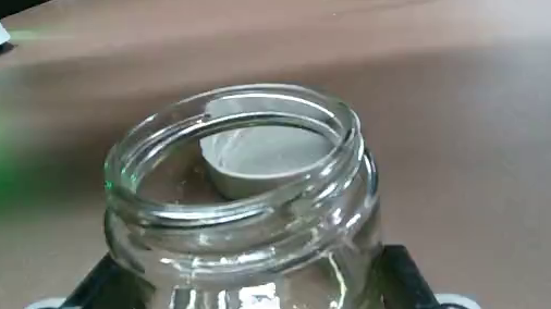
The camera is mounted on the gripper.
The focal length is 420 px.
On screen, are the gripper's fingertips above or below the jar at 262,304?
above
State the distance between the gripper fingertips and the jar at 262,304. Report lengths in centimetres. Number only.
4.2
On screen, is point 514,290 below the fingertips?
yes
